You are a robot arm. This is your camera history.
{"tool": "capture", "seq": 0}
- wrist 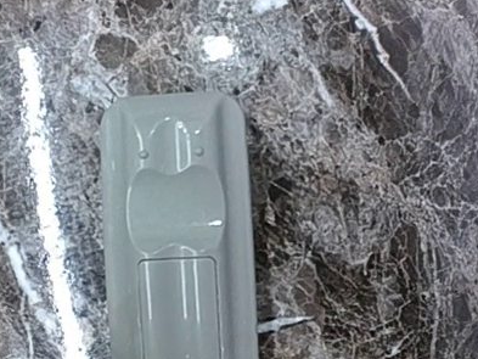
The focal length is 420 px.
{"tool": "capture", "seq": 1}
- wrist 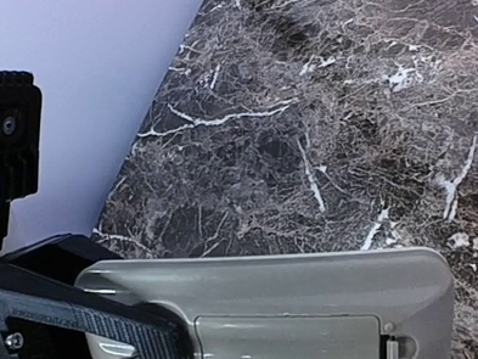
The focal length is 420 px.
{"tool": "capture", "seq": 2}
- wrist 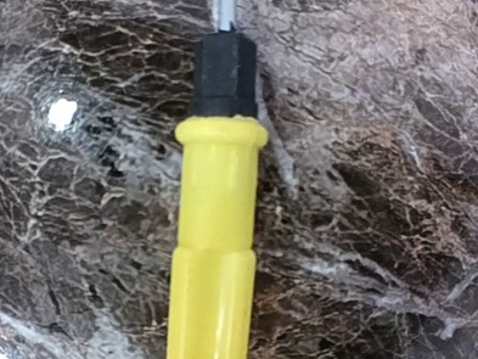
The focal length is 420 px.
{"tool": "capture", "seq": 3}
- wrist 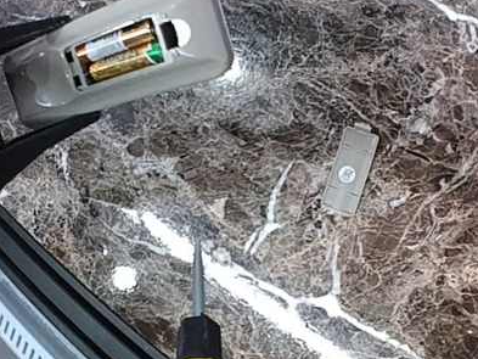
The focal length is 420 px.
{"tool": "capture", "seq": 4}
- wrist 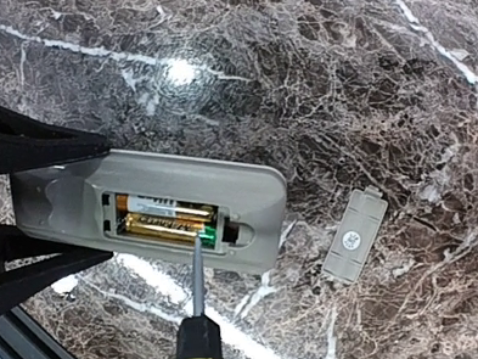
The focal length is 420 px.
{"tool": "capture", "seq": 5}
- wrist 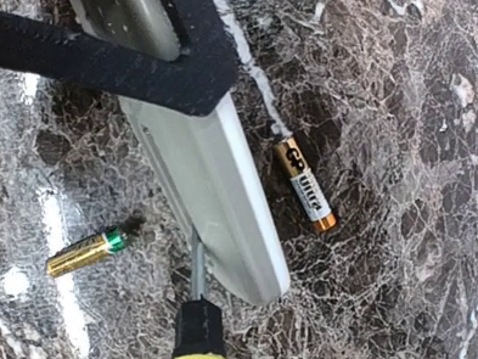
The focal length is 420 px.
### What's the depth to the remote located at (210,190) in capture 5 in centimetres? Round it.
approx. 11 cm

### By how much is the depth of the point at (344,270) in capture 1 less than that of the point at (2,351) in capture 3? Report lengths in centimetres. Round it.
26 cm

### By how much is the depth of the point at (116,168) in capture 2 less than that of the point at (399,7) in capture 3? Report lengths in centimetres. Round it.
17 cm

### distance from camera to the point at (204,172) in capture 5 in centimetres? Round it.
approx. 11 cm

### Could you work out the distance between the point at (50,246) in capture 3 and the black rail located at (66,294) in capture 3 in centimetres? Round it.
approx. 5 cm

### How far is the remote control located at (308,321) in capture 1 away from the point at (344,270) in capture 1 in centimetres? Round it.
approx. 2 cm

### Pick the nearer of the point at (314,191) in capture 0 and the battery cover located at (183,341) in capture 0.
the battery cover located at (183,341) in capture 0

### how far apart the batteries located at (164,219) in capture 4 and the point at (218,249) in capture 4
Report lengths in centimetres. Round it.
approx. 3 cm

